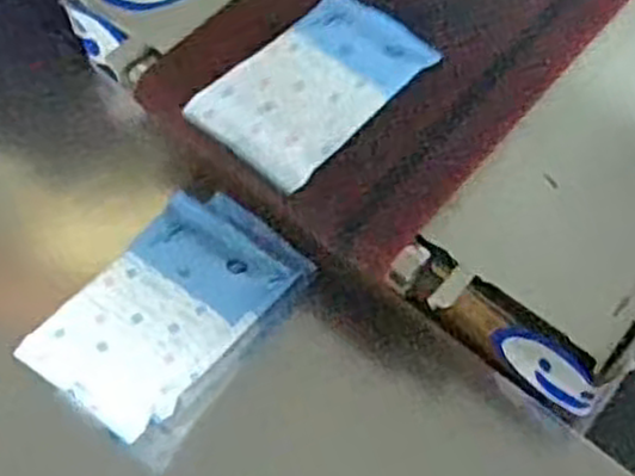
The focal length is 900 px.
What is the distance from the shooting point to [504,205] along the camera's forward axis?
19.85 inches

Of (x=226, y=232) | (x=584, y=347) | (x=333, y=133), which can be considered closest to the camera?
(x=584, y=347)

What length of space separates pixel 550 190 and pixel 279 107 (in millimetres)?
162

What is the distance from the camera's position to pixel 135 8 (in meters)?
0.60

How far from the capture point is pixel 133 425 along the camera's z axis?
509 millimetres

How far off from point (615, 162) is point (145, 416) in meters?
0.30

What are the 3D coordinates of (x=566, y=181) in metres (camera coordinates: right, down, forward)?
(0.143, -0.032, 0.501)

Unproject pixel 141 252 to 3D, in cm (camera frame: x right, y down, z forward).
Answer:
(-10.3, 0.8, 55.2)

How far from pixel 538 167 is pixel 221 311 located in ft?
0.66

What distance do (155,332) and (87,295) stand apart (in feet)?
0.15

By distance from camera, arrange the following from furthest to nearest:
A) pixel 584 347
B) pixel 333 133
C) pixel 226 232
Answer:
pixel 226 232, pixel 333 133, pixel 584 347

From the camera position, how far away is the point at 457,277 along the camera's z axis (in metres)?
0.49

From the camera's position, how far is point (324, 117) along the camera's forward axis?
51.6cm

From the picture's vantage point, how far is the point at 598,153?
0.50m

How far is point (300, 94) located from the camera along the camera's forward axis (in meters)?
0.52

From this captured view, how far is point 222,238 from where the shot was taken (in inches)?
21.96

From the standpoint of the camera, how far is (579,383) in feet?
1.62

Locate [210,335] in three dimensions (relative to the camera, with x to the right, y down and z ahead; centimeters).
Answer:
(-6.0, 5.6, 53.2)

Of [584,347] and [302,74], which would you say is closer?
[584,347]

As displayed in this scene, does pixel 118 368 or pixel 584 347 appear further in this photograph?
pixel 118 368

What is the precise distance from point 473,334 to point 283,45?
0.689ft

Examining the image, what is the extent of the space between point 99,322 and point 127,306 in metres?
0.02
